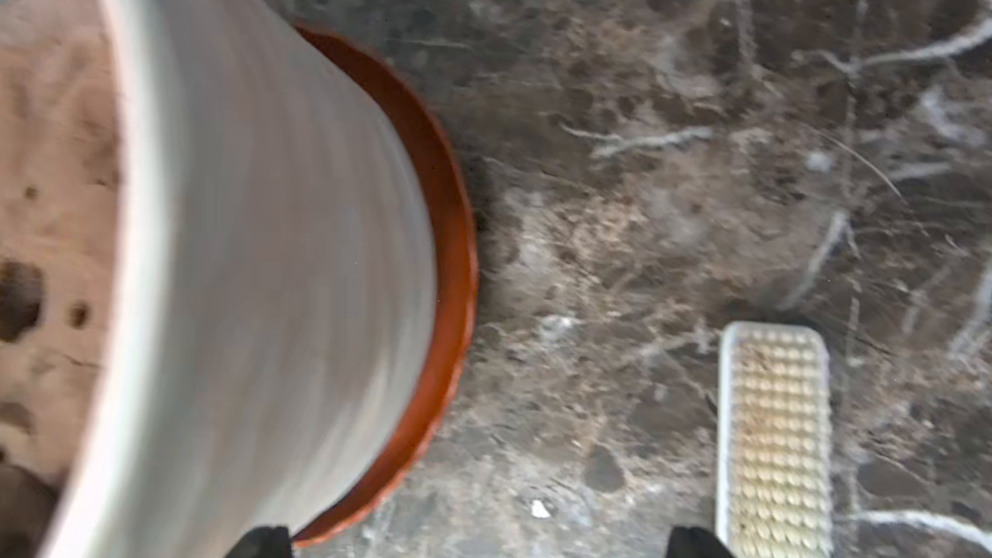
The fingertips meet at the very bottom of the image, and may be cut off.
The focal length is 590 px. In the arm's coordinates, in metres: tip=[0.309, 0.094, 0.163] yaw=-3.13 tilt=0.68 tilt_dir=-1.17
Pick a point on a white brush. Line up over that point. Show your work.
White brush: at (773, 361)
Going straight down, the gripper lands at: (584, 404)
Gap right in the image ≈ 0.069 m
Gap up in the image ≈ 0.019 m
Image right, in the arm's axes = (cos(yaw), sin(yaw)) = (cos(-3.13), sin(-3.13)) = (-1.000, -0.012)
Image up, in the arm's axes = (-sin(yaw), cos(yaw)) = (0.012, -1.000)
Move = gap right * image right + gap up * image up = 0.069 * (-1.000, -0.012) + 0.019 * (0.012, -1.000) = (-0.069, -0.020) m
Goal = tip + move = (0.309, 0.094) + (-0.069, -0.020) = (0.240, 0.074) m
Distance to move = sqrt((-0.069)^2 + (-0.020)^2) = 0.072 m
Lined up to begin with (within 0.02 m)? 0.072 >= 0.02, so no
